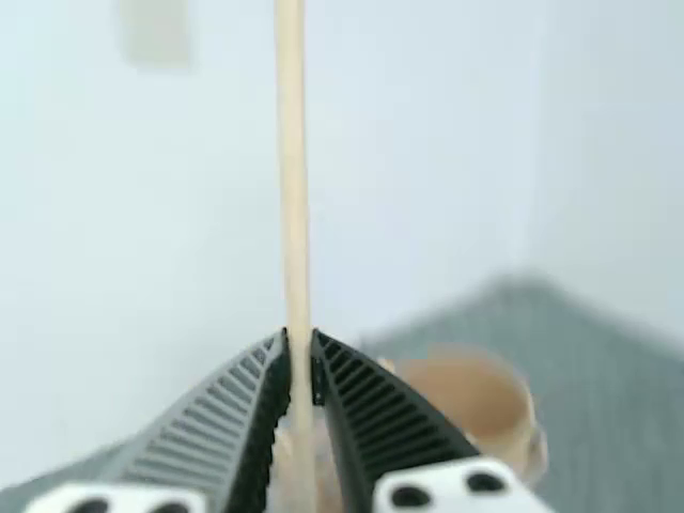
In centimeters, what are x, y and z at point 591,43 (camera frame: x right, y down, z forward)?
(34.3, -27.3, 64.0)

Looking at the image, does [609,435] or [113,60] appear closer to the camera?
[113,60]

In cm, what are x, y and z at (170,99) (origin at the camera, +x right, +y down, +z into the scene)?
(-13.3, -12.6, 40.6)

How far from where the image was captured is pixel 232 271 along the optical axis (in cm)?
50.8

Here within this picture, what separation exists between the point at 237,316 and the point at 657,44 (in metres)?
0.594

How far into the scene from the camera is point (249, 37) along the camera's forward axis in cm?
42.3

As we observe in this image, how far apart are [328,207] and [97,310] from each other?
25.3 centimetres

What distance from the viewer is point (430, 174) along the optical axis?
626 millimetres

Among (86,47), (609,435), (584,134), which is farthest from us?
(584,134)

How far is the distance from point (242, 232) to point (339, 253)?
0.134 meters

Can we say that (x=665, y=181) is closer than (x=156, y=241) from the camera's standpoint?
No

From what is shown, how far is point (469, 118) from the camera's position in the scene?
630mm

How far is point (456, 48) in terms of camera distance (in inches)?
22.50

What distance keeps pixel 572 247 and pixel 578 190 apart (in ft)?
0.276

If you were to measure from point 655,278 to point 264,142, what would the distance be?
539 millimetres

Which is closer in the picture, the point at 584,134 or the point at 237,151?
the point at 237,151

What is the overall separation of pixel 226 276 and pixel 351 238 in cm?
16.0

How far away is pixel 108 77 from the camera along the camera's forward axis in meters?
0.371

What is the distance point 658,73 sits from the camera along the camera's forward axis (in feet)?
1.934

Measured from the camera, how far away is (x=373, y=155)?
55.7cm

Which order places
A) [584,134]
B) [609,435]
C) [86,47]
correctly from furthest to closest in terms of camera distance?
[584,134] → [609,435] → [86,47]

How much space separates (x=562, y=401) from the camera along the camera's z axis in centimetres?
54.0

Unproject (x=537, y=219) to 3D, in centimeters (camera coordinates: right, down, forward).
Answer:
(32.0, -4.9, 75.5)
